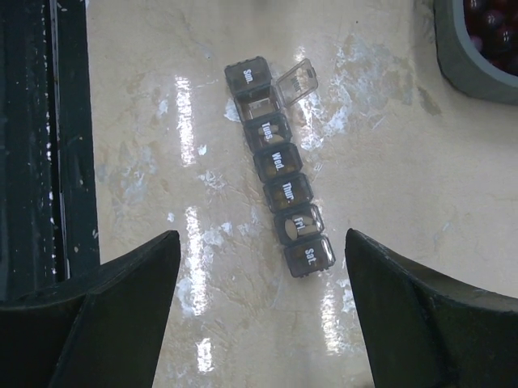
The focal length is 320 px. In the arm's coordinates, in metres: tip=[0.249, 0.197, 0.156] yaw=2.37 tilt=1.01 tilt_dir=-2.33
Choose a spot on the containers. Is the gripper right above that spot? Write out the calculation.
Containers: at (278, 166)
Where the gripper would land: (266, 239)
Error right in the image ≈ 0.011 m
Error up in the image ≈ 0.062 m
Image right, in the arm's axes = (cos(yaw), sin(yaw)) = (cos(2.37), sin(2.37)) = (-0.717, 0.697)
Image up, in the arm's axes = (-sin(yaw), cos(yaw)) = (-0.697, -0.717)
Move = error right × image right + error up × image up = 0.011 × (-0.717, 0.697) + 0.062 × (-0.697, -0.717) = (-0.051, -0.037) m
Goal = tip + move = (0.249, 0.197) + (-0.051, -0.037) = (0.198, 0.160) m
Distance to move = √((-0.051)² + (-0.037)²) = 0.063 m
Lined up (within 0.02 m)? 0.063 ≥ 0.02, so no
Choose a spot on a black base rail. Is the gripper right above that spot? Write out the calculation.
Black base rail: at (40, 145)
Where the gripper would land: (266, 239)
Error right in the image ≈ -0.221 m
Error up in the image ≈ 0.089 m
Image right, in the arm's axes = (cos(yaw), sin(yaw)) = (cos(2.37), sin(2.37)) = (-0.717, 0.697)
Image up, in the arm's axes = (-sin(yaw), cos(yaw)) = (-0.697, -0.717)
Move = error right × image right + error up × image up = -0.221 × (-0.717, 0.697) + 0.089 × (-0.697, -0.717) = (0.096, -0.218) m
Goal = tip + move = (0.249, 0.197) + (0.096, -0.218) = (0.345, -0.021) m
Distance to move = √(0.096² + (-0.218)²) = 0.238 m
Lined up (within 0.02 m)? 0.238 ≥ 0.02, so no
